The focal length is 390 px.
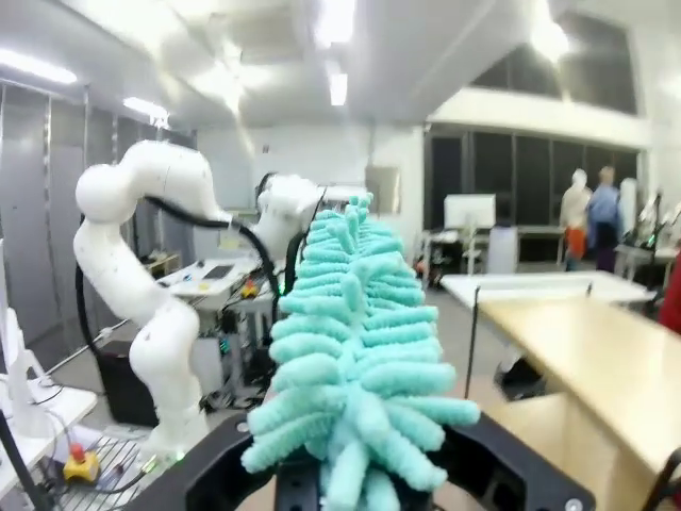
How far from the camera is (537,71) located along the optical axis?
201.17 inches

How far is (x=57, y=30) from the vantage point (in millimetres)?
1777

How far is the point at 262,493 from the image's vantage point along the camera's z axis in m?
0.575

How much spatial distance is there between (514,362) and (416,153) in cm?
443.3

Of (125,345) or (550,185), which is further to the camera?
(550,185)

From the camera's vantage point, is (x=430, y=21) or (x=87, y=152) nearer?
(x=430, y=21)

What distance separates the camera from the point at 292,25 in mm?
2578

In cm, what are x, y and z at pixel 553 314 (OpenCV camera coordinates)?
(28.0, 6.5, 44.8)

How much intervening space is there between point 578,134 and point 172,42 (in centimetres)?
607.3

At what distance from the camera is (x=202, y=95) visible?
3.841 m

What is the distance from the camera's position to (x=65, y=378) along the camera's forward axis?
8.350 ft

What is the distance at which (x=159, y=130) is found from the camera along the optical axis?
14.665 feet

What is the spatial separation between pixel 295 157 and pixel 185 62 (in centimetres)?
238.5

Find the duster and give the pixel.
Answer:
(356, 363)

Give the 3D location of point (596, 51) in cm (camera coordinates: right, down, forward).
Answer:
(434.6, -362.6, 473.5)

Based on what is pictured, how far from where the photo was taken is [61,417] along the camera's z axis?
747 mm

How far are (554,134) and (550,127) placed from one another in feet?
0.816

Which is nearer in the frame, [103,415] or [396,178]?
[103,415]
